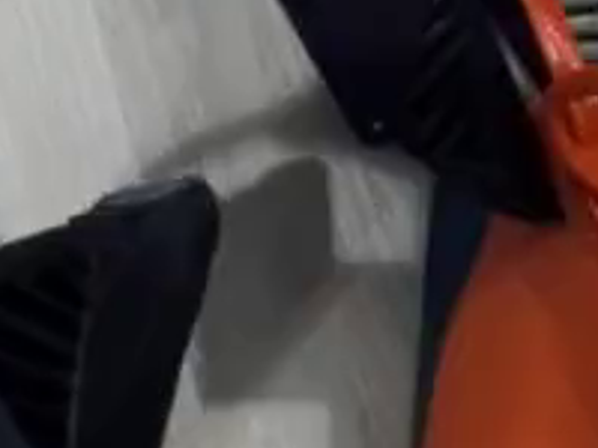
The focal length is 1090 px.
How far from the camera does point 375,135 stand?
245 mm

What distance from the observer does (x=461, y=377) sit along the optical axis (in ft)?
0.97

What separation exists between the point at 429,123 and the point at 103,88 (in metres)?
0.13

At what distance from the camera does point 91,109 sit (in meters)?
0.35

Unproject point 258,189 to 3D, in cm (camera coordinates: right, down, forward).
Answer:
(-1.2, -1.1, 34.4)

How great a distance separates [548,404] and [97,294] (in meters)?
0.15

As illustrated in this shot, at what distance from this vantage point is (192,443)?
35.5 centimetres

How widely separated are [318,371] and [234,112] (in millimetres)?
85

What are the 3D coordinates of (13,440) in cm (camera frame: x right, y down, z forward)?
(-3.0, 2.3, 12.7)

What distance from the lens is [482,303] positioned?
0.29 meters

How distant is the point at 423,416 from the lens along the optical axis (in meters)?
0.34

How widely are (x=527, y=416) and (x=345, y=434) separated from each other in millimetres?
84

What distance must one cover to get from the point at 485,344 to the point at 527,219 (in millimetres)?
40

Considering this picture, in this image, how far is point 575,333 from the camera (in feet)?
0.89

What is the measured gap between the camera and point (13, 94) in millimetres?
350

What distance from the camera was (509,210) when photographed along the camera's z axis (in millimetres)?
269

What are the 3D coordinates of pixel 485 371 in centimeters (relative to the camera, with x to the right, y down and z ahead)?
(5.0, 3.9, 29.0)

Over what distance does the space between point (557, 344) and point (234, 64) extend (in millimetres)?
134
